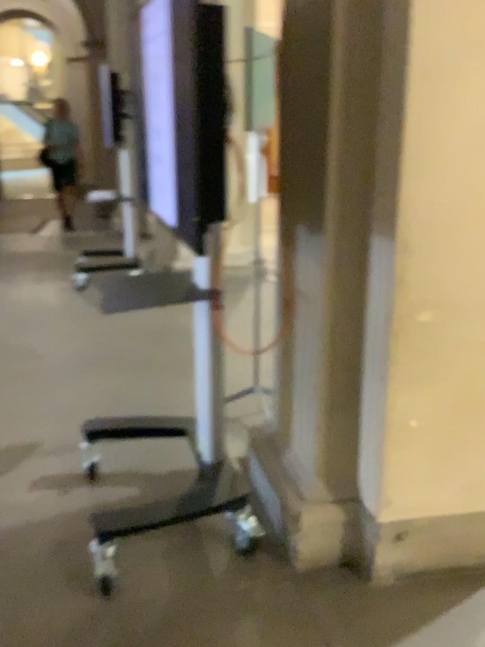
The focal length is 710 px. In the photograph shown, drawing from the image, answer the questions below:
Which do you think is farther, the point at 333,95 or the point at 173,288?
the point at 173,288

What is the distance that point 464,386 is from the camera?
2.24 meters

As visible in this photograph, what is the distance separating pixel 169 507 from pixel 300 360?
2.21 feet

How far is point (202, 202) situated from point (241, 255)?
1.30 metres

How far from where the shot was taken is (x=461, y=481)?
2.34 metres

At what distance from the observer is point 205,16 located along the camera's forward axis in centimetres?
177

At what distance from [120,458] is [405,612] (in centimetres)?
147

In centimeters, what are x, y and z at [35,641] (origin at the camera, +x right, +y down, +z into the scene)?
(-60, 93, 204)

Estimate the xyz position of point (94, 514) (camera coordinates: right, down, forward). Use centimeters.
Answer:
(-54, 69, 255)

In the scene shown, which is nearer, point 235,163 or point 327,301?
point 235,163

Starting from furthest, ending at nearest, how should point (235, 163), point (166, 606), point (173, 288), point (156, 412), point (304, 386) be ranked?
point (156, 412)
point (173, 288)
point (304, 386)
point (166, 606)
point (235, 163)

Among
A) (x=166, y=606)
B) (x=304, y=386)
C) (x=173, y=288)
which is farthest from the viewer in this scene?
(x=173, y=288)

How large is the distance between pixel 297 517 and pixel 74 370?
2.20 metres

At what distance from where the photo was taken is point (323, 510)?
7.88 feet

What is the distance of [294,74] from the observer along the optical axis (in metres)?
2.24

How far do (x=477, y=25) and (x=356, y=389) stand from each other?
3.68 feet

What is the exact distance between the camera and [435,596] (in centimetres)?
226

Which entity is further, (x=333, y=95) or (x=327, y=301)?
(x=327, y=301)

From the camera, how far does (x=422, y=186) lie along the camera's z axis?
6.61 feet

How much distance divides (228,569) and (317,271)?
1.04m

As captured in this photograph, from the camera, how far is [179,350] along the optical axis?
452 cm

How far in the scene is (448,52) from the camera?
6.32 feet

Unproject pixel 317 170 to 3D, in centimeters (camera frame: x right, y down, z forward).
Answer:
(23, -48, 223)
